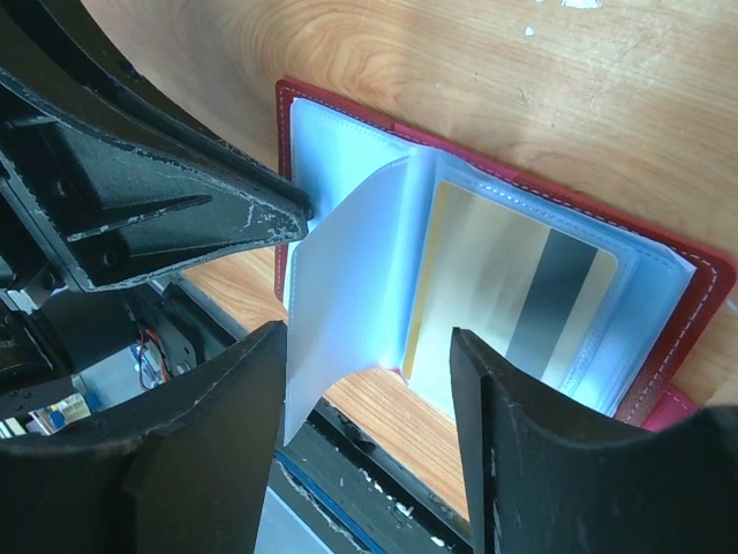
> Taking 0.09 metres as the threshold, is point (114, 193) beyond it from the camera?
yes
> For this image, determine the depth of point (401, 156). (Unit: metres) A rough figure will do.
roughly 0.16 metres
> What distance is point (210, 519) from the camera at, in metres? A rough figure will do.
roughly 0.09 metres
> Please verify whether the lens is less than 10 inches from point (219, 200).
yes
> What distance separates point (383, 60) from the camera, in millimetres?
roughly 151 millimetres
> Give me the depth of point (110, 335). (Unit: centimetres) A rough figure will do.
roughly 38 centimetres
